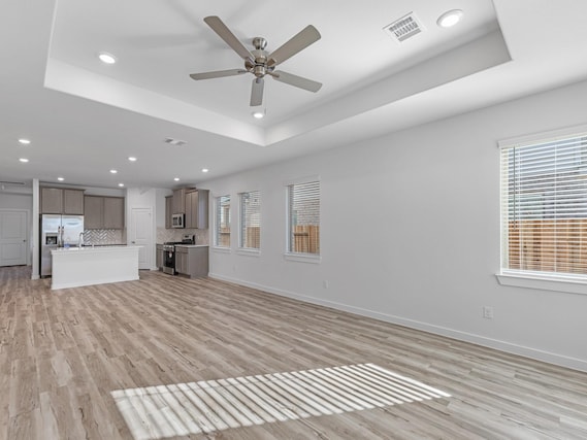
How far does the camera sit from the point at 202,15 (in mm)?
2295

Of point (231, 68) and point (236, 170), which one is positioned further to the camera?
point (236, 170)

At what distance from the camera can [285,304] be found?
204 inches

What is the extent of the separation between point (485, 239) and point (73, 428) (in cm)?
403

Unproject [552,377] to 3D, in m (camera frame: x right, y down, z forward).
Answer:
(2.28, 1.39, 2.67)

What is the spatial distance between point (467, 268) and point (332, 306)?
2165 millimetres

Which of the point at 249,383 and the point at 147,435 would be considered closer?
the point at 147,435

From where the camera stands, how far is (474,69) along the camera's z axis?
263 centimetres

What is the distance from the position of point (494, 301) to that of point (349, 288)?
1941 millimetres

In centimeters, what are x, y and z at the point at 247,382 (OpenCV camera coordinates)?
(-40, 139, 255)

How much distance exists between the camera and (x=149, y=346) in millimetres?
3300

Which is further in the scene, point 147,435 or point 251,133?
point 251,133

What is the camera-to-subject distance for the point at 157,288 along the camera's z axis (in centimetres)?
665

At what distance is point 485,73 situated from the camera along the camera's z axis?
104 inches

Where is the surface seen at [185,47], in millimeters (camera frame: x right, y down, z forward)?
(-980, -1556, 2682)

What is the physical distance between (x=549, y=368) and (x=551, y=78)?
2.69 metres

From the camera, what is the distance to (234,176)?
23.8 feet

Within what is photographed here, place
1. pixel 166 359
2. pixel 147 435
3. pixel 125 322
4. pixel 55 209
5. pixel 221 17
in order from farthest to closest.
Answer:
pixel 55 209
pixel 125 322
pixel 166 359
pixel 221 17
pixel 147 435

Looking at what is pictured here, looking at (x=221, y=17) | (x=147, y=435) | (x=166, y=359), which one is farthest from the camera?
(x=166, y=359)

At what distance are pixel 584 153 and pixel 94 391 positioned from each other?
4839 mm

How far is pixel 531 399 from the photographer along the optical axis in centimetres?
234

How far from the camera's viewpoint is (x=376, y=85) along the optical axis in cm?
332

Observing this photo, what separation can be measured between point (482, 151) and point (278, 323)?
3.30 metres
